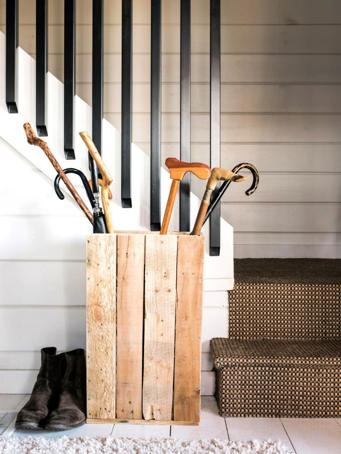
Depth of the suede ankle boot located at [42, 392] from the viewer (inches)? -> 74 inches.
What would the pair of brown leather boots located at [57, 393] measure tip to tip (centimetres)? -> 27 centimetres.
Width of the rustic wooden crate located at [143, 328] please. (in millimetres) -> 348 millimetres.
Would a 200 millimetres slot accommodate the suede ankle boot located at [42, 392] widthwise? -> Yes.
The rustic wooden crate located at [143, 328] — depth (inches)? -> 72 inches.
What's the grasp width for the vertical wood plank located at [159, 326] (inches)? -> 3 inches.
